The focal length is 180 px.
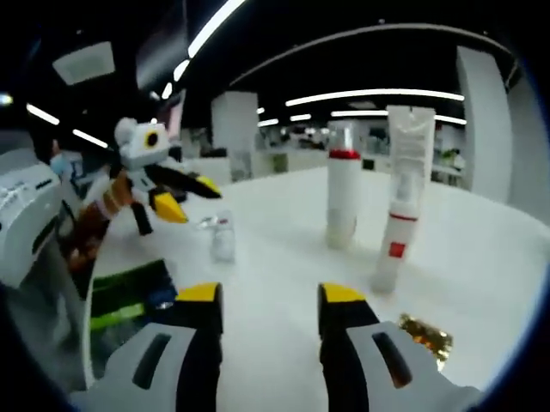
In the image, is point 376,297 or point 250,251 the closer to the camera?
point 376,297

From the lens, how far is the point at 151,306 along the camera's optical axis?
13.4cm

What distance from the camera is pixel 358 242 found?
0.813 feet

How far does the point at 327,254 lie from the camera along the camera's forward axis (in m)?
0.229

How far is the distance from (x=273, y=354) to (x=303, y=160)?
320.2 cm

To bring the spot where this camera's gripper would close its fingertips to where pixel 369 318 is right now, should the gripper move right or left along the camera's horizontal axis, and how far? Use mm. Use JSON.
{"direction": "right", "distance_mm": 33}

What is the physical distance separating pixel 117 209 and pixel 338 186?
1.252ft

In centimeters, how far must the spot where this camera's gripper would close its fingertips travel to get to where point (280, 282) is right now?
6.4

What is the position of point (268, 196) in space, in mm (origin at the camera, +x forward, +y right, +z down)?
(510, -10, -31)

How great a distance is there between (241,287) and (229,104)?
464.8 centimetres

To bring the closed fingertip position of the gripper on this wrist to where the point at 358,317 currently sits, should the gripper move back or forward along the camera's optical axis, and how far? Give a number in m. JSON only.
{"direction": "back", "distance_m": 0.061}

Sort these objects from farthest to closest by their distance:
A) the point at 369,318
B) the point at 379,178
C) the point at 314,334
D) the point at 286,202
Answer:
the point at 379,178, the point at 286,202, the point at 314,334, the point at 369,318

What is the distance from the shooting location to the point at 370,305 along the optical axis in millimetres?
137

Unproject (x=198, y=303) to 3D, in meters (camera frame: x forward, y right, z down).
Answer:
(0.078, -0.037, 0.049)

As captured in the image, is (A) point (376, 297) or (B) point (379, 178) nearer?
(A) point (376, 297)

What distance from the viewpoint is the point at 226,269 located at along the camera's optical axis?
0.694ft

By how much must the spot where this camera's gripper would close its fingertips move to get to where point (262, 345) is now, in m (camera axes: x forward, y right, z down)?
(-0.015, -0.019, 0.053)

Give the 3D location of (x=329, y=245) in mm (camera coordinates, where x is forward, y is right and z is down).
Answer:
(251, 83, 55)

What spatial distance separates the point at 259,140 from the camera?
447.1 cm

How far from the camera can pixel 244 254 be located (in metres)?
0.242

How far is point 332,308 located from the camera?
0.256 ft

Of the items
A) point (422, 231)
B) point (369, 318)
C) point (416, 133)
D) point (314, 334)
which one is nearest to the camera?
point (369, 318)

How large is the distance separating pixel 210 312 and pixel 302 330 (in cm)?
9.1

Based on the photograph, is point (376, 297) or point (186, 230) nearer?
point (376, 297)

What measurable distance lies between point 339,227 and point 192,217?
306 mm

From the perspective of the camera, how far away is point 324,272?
0.196 meters

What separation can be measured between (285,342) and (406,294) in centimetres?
13.2
